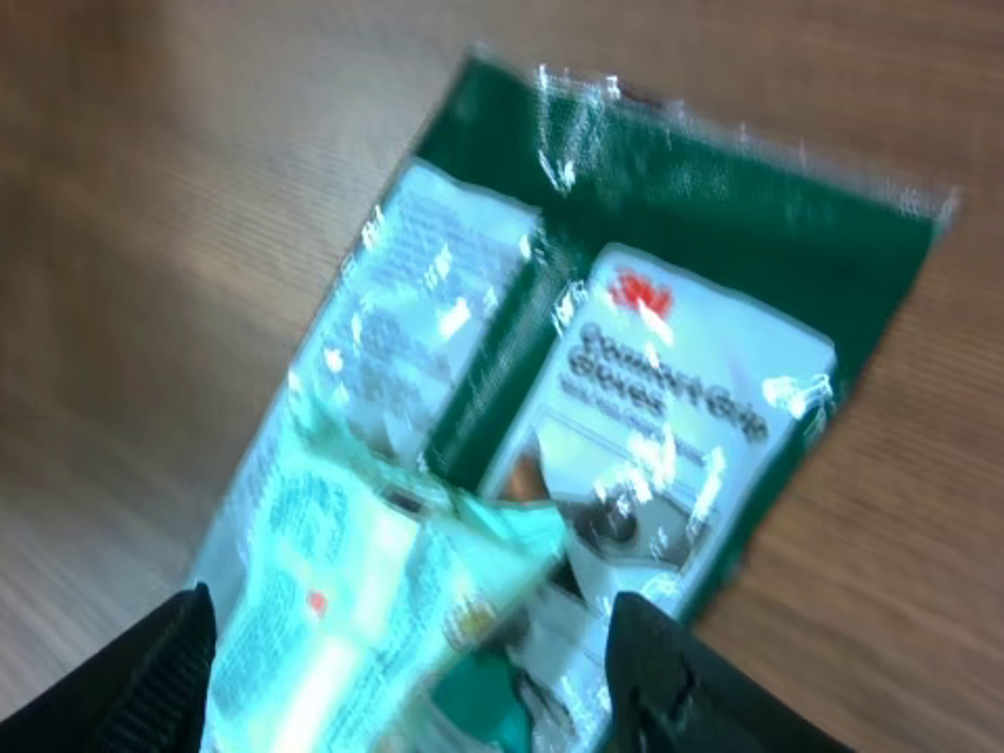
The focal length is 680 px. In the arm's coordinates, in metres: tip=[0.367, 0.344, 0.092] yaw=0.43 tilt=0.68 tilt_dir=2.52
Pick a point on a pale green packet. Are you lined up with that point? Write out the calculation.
Pale green packet: at (385, 582)
Where the gripper would land, going straight down: (516, 566)
Error right in the picture ≈ -0.030 m
Error up in the picture ≈ -0.005 m
Picture right, in the arm's axes = (cos(yaw), sin(yaw)) = (cos(0.43), sin(0.43)) = (0.909, 0.417)
Picture up, in the arm's axes = (-sin(yaw), cos(yaw)) = (-0.417, 0.909)
Move = error right × picture right + error up × picture up = -0.030 × (0.909, 0.417) + (-0.005) × (-0.417, 0.909) = (-0.025, -0.017) m
Target = tip + move = (0.367, 0.344) + (-0.025, -0.017) = (0.342, 0.327) m
Length of the move = √((-0.025)² + (-0.017)²) = 0.030 m
Lined up (within 0.02 m)? 0.030 ≥ 0.02, so no
